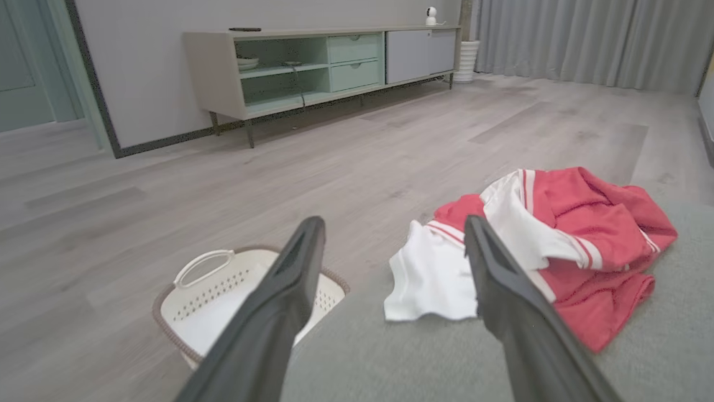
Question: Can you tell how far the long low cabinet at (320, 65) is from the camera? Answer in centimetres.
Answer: around 187.6 cm

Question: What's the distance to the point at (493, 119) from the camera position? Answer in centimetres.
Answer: around 206.2 cm

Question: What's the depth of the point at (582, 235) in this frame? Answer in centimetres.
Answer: around 26.6 cm

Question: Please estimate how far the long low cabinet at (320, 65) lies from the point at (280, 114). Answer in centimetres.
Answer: around 45.6 cm

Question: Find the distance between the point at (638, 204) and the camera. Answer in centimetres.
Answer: around 30.6 cm

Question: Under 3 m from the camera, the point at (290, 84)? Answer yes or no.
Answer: yes

